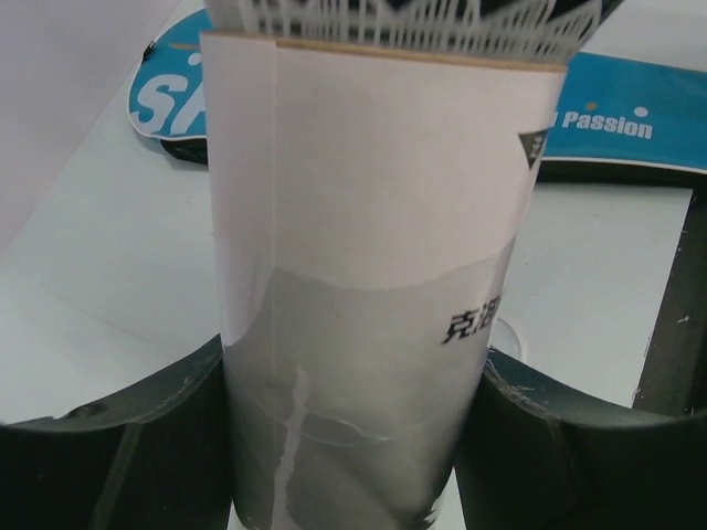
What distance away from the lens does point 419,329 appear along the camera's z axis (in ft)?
0.24

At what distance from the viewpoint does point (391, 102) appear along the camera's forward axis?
2.24 inches

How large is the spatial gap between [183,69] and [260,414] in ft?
1.93

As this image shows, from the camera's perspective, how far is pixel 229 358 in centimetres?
9.5

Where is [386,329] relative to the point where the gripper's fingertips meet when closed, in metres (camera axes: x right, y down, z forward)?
(0.006, -0.007, -0.077)

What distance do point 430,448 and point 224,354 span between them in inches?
1.98

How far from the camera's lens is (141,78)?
57.5 cm

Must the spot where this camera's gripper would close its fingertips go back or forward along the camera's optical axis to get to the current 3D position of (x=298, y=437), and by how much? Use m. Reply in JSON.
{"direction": "back", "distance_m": 0.063}

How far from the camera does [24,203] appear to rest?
0.55 metres

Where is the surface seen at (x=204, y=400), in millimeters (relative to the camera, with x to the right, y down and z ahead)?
(-32, 28, 92)

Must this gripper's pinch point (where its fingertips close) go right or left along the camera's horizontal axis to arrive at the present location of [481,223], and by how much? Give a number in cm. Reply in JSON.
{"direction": "right", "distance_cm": 2.1}

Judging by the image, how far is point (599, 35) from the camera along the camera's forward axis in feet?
1.38

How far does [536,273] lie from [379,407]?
311 millimetres

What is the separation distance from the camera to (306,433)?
0.279ft

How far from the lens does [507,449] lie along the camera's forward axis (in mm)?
86

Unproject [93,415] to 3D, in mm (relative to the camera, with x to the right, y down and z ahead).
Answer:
(-42, 24, 69)

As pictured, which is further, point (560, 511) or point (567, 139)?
point (567, 139)

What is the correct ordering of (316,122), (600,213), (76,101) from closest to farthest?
(316,122)
(600,213)
(76,101)

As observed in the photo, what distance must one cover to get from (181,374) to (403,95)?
7.4cm

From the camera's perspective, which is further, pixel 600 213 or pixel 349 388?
pixel 600 213

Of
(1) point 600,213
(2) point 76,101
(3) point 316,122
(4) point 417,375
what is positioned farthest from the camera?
(2) point 76,101

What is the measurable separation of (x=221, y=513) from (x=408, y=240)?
0.270ft

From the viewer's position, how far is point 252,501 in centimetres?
10.7

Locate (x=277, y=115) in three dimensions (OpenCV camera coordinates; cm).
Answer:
(-1.1, -2.1, 6.0)

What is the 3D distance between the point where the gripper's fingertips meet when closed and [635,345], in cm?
26.9

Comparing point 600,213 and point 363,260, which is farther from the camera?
point 600,213

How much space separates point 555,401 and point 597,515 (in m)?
0.02
